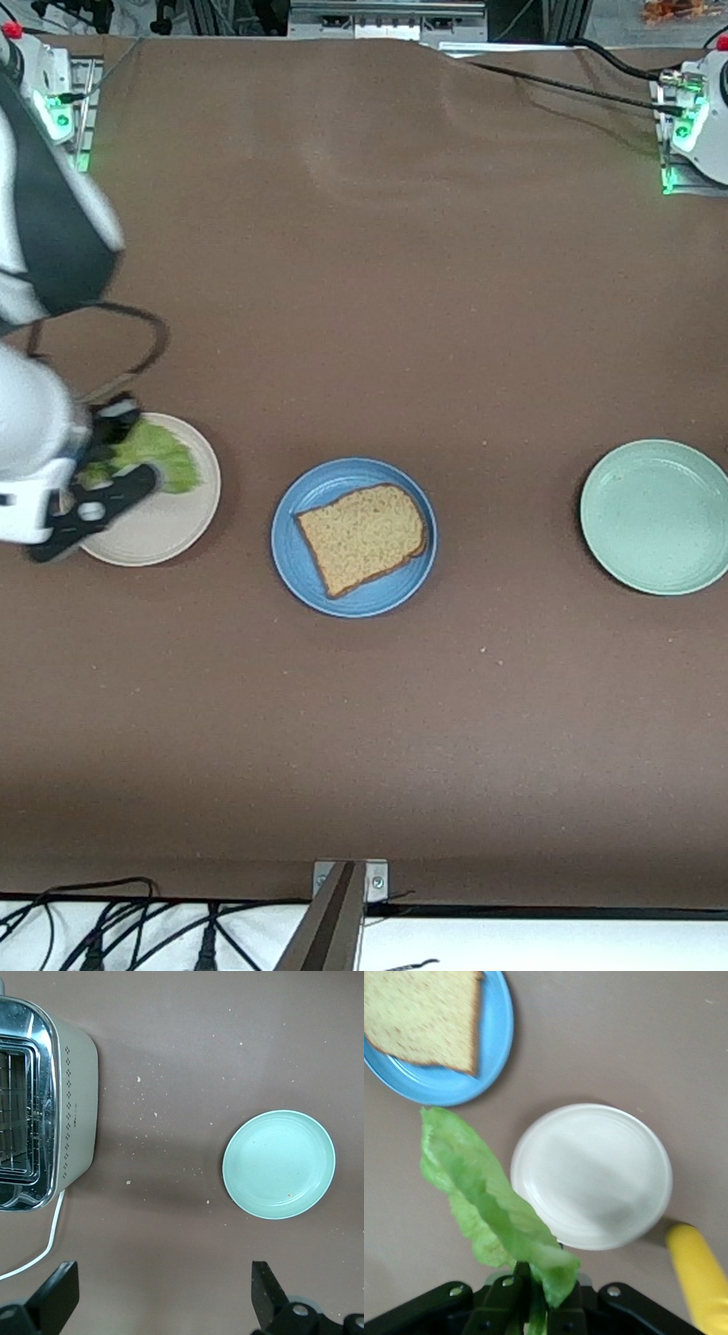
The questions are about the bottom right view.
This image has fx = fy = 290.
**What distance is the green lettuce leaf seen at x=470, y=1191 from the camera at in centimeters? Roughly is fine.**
14 cm

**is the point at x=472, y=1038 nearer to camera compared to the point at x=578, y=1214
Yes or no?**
yes

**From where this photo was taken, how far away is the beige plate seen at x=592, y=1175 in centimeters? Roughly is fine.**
39 cm

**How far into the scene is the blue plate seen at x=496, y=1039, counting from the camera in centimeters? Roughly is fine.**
34 cm

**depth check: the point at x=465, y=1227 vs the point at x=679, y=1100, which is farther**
the point at x=679, y=1100

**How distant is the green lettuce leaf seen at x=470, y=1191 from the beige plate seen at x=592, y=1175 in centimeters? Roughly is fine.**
27 cm

